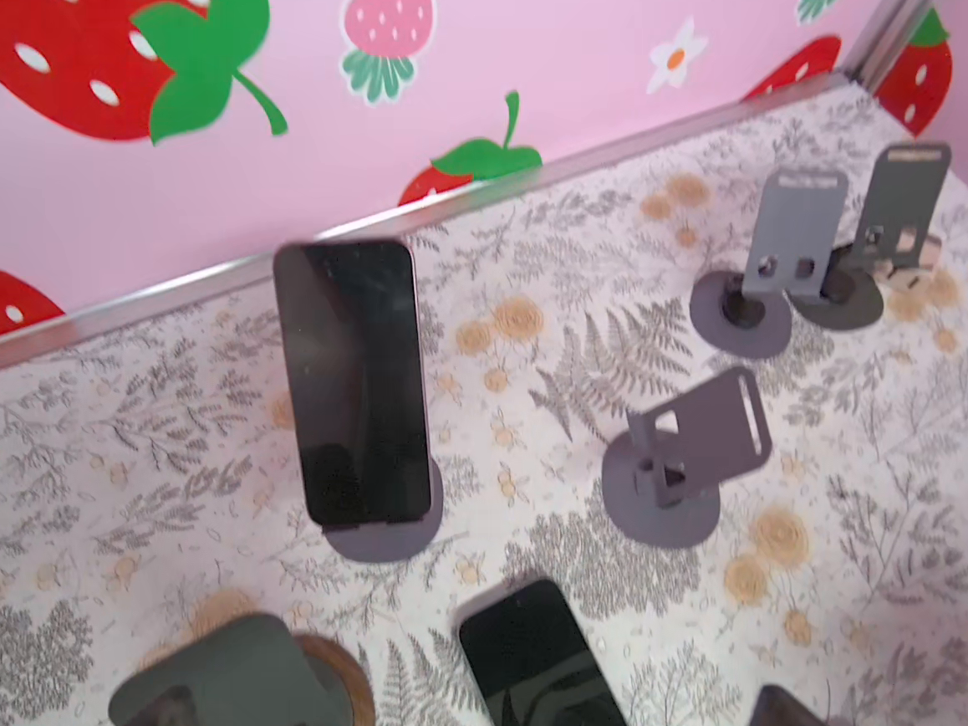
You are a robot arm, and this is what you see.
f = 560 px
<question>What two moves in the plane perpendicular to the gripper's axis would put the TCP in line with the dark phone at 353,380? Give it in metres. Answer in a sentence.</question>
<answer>Move 0.062 m to the left and 0.039 m down.</answer>
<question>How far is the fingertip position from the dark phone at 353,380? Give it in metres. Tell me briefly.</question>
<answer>0.220 m away.</answer>
